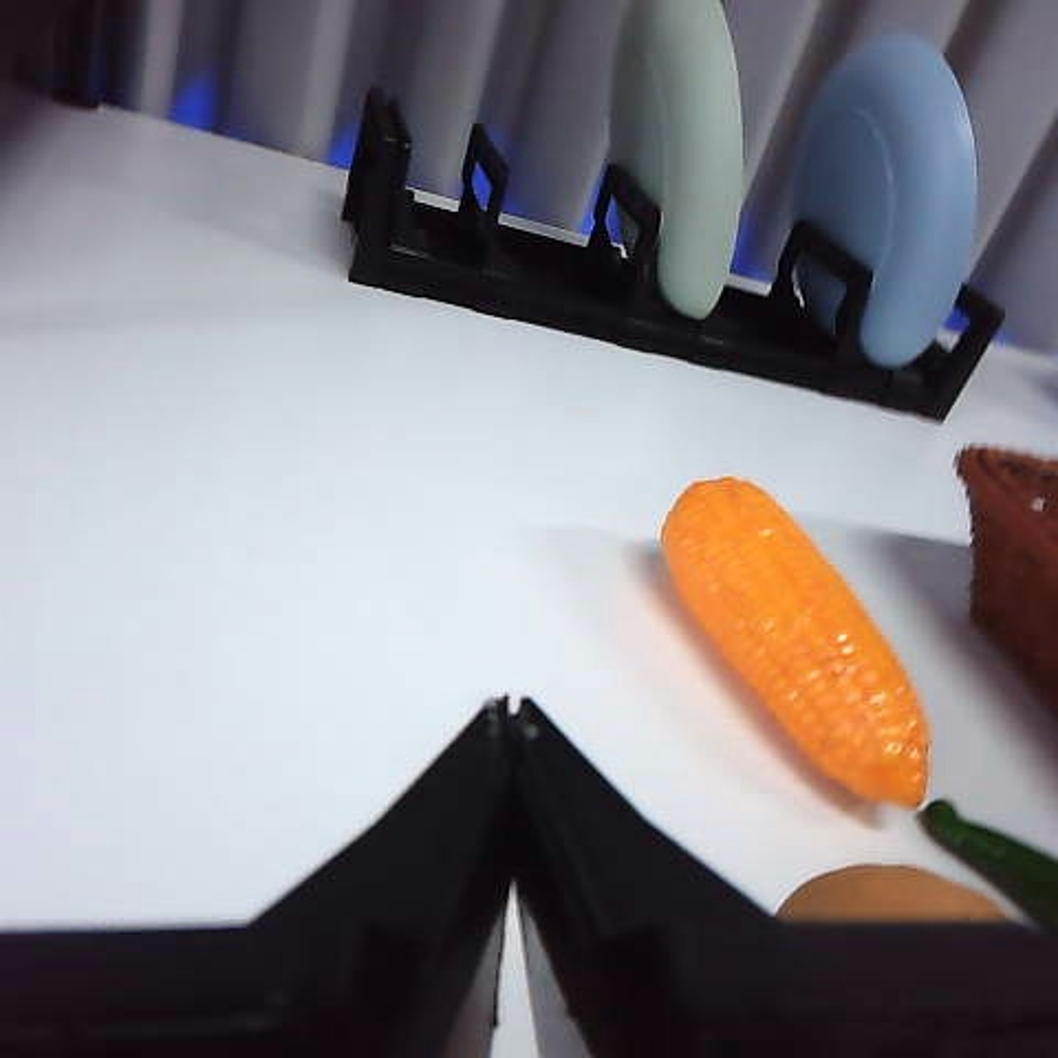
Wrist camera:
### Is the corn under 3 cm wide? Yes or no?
No.

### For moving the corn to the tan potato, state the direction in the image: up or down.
Down.

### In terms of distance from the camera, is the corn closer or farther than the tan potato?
Farther.

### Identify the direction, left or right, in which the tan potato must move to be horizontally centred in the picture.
Left.

